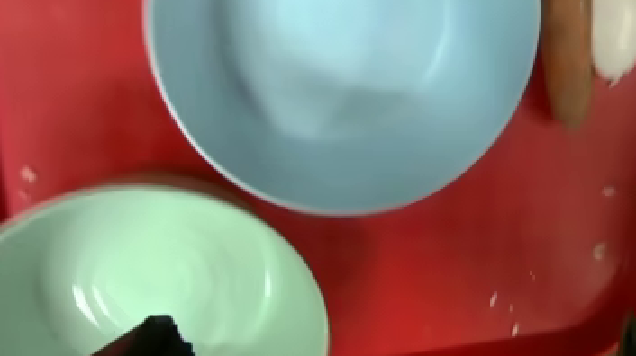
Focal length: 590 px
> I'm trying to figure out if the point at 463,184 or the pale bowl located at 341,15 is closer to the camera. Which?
pale bowl located at 341,15
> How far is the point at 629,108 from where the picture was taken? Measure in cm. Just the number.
24.8
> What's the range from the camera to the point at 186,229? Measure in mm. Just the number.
236
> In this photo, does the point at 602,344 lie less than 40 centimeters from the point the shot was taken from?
yes
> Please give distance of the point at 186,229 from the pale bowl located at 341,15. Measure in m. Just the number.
0.101
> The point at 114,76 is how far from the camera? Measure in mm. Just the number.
215
